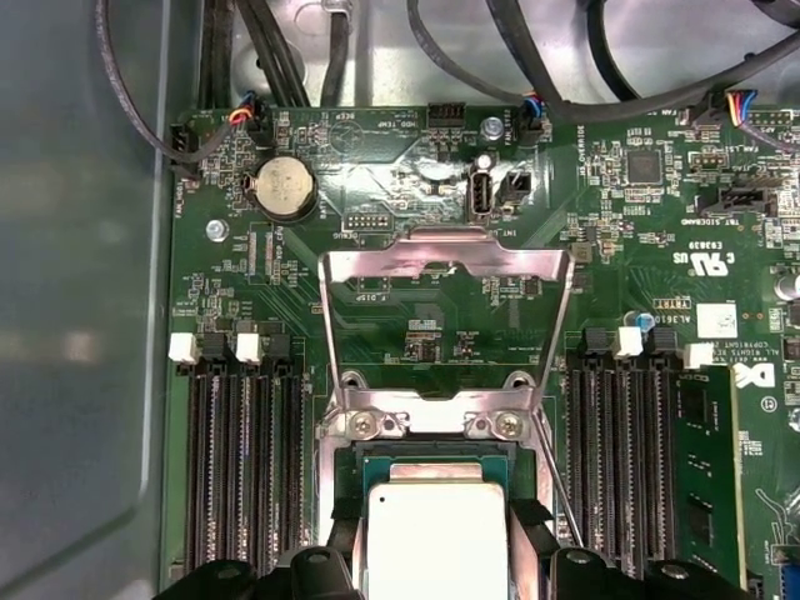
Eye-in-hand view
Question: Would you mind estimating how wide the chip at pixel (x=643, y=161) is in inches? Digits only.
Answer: 0.4

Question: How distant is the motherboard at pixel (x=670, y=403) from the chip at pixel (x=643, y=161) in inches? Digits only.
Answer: 3.2

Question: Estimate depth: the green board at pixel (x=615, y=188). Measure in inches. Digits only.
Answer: 6.6

